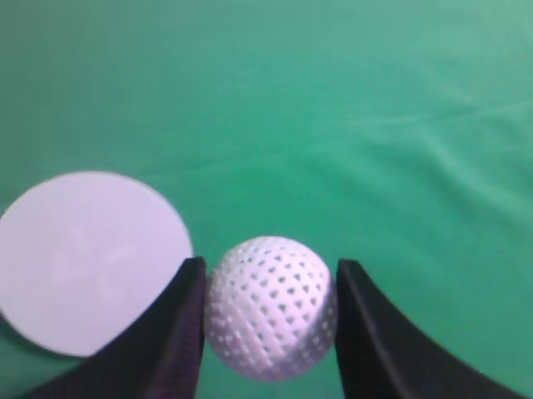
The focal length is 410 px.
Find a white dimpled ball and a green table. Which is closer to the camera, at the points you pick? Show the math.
White dimpled ball: pixel (271, 307), depth: about 9.9 cm
Green table: pixel (375, 149), depth: about 26.3 cm
Comparison: 9.9 < 26.3
Closer: white dimpled ball
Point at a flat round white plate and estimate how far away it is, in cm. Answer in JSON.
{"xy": [87, 258], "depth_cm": 25.1}
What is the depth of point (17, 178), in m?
0.256
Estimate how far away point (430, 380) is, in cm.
6.5
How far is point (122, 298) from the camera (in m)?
0.255
